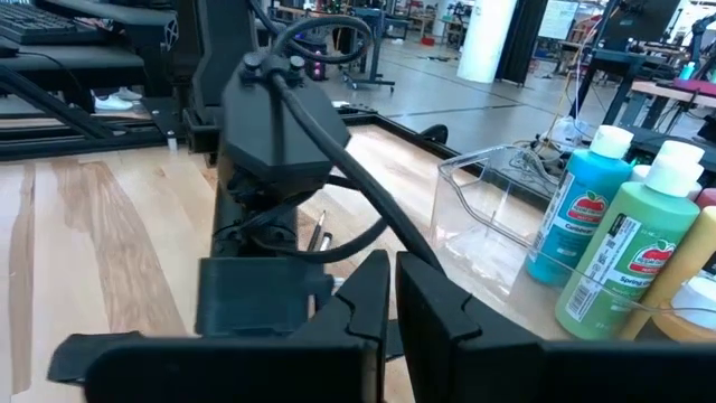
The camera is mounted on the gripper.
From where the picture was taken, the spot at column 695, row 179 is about 26 centimetres away.
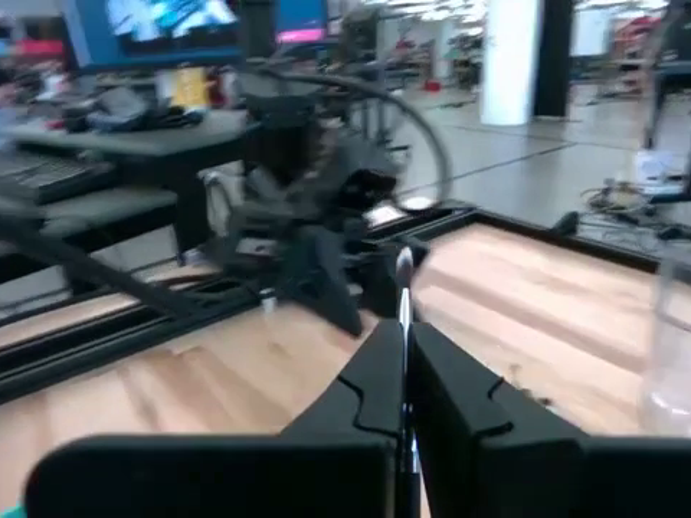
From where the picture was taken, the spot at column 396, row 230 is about 74 centimetres away.
